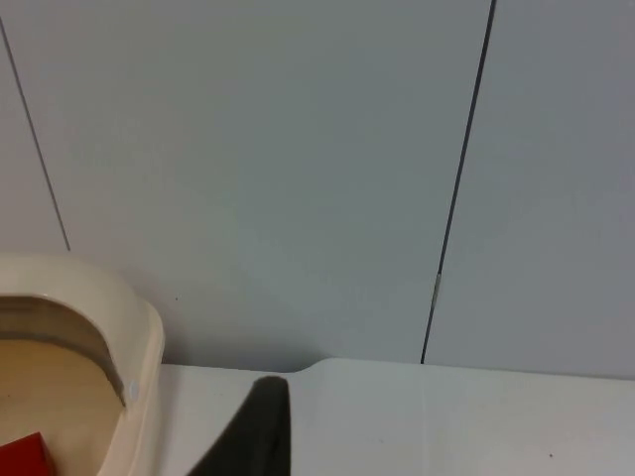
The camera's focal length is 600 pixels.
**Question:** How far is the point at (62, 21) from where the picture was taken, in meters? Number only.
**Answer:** 0.486

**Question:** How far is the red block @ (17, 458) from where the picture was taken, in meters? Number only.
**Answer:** 0.546

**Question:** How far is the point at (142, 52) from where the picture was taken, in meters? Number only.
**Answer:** 0.495

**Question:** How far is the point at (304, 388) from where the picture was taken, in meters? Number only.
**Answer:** 0.707

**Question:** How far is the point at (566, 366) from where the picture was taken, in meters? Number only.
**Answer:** 0.716

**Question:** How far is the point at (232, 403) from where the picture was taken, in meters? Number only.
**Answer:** 0.691

